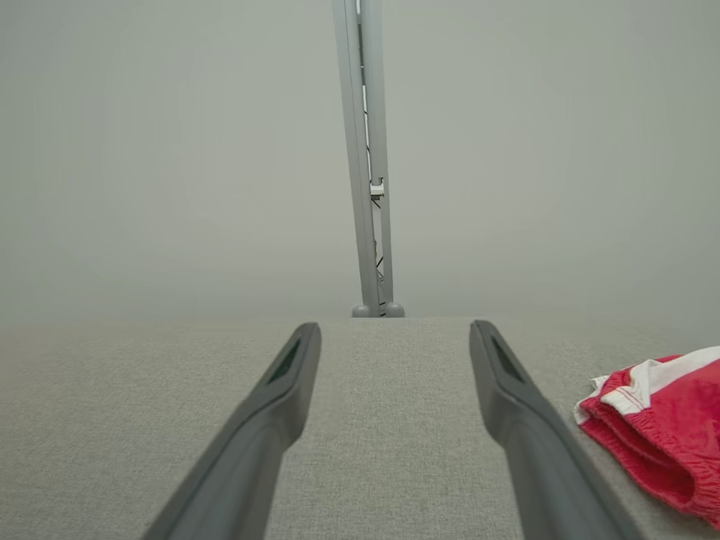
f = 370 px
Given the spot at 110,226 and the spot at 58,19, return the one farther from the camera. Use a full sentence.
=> Between the spot at 110,226 and the spot at 58,19, the greater distance from the camera belongs to the spot at 110,226.
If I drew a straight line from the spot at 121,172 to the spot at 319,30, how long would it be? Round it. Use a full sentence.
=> As the crow flies, the spot at 121,172 to the spot at 319,30 is 18 inches.
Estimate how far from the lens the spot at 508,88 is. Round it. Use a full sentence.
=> The spot at 508,88 has a depth from the camera of 24 inches.
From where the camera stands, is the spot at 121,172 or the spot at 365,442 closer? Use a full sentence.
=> Checking the spot at 121,172 against the spot at 365,442, the one with less depth is the spot at 365,442.
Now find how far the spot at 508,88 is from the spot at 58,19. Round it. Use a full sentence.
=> The spot at 58,19 and the spot at 508,88 sit about 31 inches from each other.
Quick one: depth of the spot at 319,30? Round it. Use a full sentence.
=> The camera's distance to the spot at 319,30 comes out to 25 inches.
